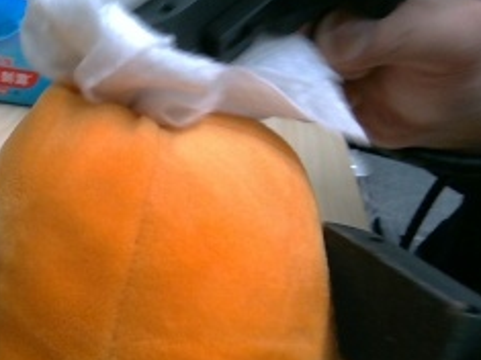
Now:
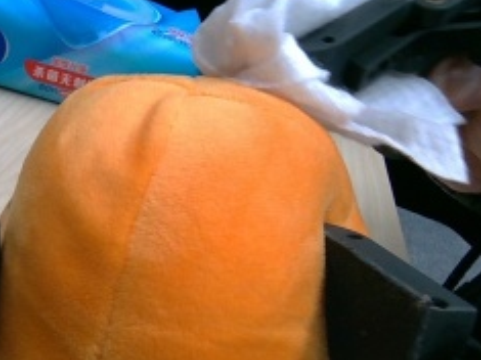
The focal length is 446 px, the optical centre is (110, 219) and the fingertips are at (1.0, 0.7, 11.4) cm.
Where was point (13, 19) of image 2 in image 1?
out of view
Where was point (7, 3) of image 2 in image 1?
out of view
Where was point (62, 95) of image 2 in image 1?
out of view
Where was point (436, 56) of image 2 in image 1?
[317, 11]
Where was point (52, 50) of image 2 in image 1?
out of view
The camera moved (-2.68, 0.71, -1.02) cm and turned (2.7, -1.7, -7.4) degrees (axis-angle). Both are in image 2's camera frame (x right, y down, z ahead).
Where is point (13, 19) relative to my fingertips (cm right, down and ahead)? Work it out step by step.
In image 1: out of view, so can't triangulate
Estimated depth ~ 29.7 cm
Right of the camera = (x - centre x) * depth / focal length = (13 - 110) * 29.7 / 446 = -6.5 cm
Down from the camera = (y - centre y) * depth / focal length = (19 - 219) * 29.7 / 446 = -13.3 cm
From the fingertips = (right, down, depth) - fingertips = (-6.5, -13.3, 29.7) - (1.0, 0.7, 11.4) = (-7.5, -14.0, 18.3) cm
Would closing now pinch that exact spot? no
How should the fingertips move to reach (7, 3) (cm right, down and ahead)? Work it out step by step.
In image 1: out of view, so can't triangulate
Estimated depth ~ 29.4 cm
Right of the camera ~ -6.9 cm
Down from the camera ~ -14.4 cm
From the fingertips = (right, down, depth) - fingertips = (-6.9, -14.4, 29.4) - (1.0, 0.7, 11.4) = (-7.9, -15.1, 18.0) cm
Would closing now pinch that exact spot? no
